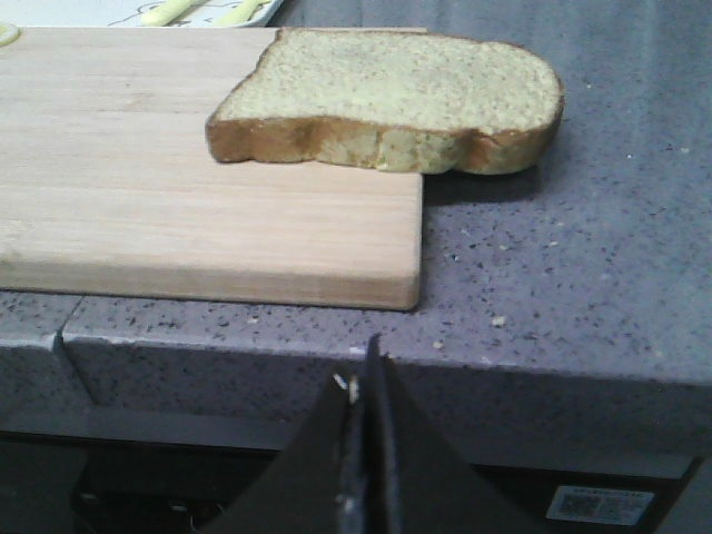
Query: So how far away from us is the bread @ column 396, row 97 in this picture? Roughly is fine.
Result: Close to 23 cm.
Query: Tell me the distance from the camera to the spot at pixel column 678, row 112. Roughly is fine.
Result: Close to 29 cm.
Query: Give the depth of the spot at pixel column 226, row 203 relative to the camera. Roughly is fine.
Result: I'd estimate 21 cm.
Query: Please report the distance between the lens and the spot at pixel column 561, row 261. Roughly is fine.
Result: It's 20 cm away.
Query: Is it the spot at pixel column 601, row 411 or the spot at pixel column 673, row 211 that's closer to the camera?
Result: The spot at pixel column 601, row 411 is closest.
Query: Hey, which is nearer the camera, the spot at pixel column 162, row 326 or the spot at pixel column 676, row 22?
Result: The spot at pixel column 162, row 326 is nearer the lens.
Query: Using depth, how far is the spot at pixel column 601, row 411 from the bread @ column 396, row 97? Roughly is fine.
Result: Around 14 cm.
